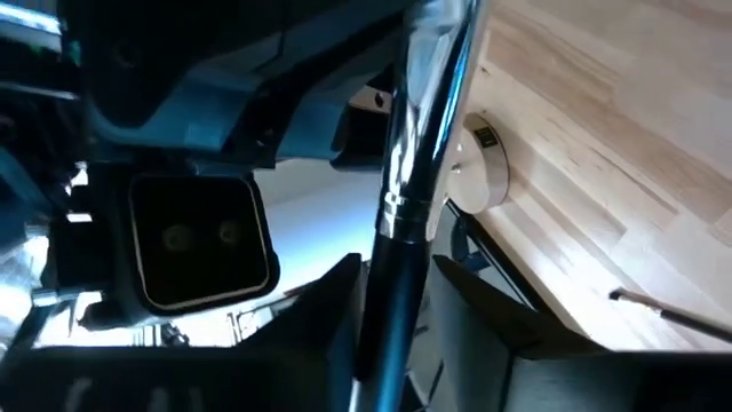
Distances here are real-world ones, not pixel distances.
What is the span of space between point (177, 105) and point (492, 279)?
56.8 cm

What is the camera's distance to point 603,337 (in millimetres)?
408

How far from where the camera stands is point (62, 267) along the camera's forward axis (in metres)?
0.104

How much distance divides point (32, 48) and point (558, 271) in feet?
1.603

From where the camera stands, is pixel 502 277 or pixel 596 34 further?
pixel 502 277

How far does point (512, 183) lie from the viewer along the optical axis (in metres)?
0.479

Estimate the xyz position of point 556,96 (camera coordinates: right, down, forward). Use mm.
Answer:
(186, -112, 365)

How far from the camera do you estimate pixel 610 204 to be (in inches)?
13.60

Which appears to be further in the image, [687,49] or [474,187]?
[474,187]

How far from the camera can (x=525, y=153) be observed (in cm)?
43.6

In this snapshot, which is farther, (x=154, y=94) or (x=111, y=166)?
(x=111, y=166)

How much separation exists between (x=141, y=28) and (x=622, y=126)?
352mm

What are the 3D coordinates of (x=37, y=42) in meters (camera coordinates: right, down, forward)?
(-0.073, -0.037, 0.081)

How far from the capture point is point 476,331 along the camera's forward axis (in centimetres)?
7.3

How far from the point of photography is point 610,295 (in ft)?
1.250

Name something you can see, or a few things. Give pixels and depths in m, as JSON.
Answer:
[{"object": "silver ferrule", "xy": [403, 200], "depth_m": 0.076}]

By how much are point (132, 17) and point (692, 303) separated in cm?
40.4

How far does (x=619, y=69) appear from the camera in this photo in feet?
0.973
